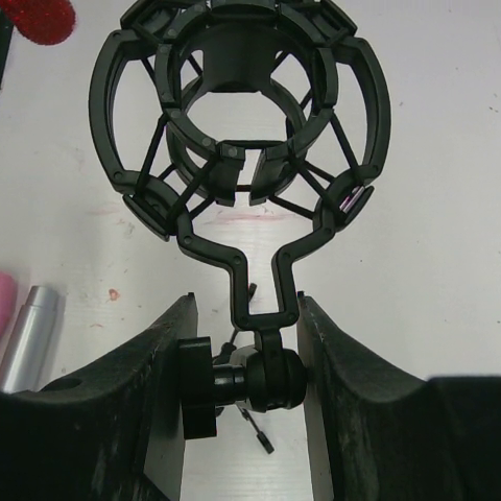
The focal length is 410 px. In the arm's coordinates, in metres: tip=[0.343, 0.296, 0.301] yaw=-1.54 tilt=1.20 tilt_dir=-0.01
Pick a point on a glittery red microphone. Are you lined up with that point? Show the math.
Glittery red microphone: at (45, 21)
Where the gripper would land if it went straight down: (225, 362)
Offset right in the image ≈ -0.119 m
Offset up in the image ≈ 0.180 m
Image right, in the arm's axes = (cos(yaw), sin(yaw)) = (cos(-1.54), sin(-1.54)) = (0.031, -1.000)
Image up, in the arm's axes = (-sin(yaw), cos(yaw)) = (1.000, 0.031)
Move = offset right · image right + offset up · image up = -0.119 · (0.031, -1.000) + 0.180 · (1.000, 0.031) = (0.176, 0.125) m
Goal = tip + move = (0.343, 0.296) + (0.176, 0.125) = (0.519, 0.421) m
Length of the move = √(0.176² + 0.125²) = 0.216 m
Lined up (within 0.02 m)? 0.216 ≥ 0.02, so no
